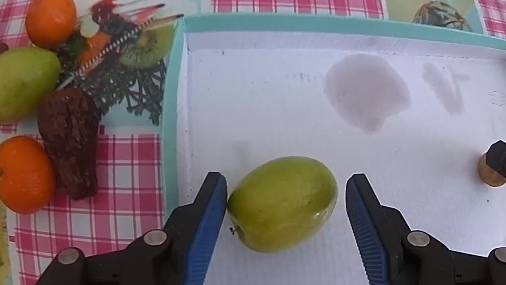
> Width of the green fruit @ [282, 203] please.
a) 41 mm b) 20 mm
a
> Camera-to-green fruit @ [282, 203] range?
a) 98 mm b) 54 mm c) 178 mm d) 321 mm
a
